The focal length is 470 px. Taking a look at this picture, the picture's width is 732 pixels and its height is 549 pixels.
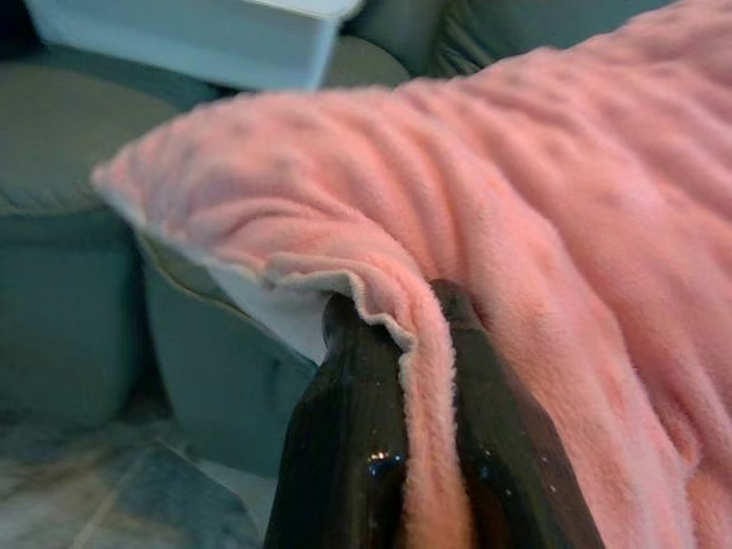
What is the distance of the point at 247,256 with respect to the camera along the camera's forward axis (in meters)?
0.105

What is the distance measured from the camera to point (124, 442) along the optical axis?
2.738 feet

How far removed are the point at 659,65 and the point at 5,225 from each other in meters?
0.472

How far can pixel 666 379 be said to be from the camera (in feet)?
0.327

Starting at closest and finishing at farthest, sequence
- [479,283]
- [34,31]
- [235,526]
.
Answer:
[479,283]
[34,31]
[235,526]

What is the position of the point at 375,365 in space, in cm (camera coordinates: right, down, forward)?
(0.1, 1.3, 6.5)

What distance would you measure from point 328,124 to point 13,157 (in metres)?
0.383

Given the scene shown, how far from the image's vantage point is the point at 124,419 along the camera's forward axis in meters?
0.856

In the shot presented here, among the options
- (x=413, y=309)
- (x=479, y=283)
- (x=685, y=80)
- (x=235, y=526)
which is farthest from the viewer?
(x=235, y=526)

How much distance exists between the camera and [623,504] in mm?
73

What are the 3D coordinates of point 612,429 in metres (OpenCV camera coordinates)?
(0.041, 0.026, 0.079)

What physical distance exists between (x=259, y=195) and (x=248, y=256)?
0.067ft

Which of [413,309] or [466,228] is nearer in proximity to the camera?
[413,309]

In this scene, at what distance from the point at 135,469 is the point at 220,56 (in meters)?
0.705

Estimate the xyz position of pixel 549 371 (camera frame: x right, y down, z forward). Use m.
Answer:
(0.033, 0.018, 0.085)

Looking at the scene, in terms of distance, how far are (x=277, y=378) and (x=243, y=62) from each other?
34.4 centimetres

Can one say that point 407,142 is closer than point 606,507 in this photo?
No

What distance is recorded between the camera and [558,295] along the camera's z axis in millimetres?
98

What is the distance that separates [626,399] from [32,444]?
992 mm

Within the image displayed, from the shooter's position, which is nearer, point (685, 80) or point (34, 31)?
point (685, 80)

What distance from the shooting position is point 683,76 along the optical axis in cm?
17.1

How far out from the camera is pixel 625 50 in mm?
188

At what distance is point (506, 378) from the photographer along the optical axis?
0.212ft
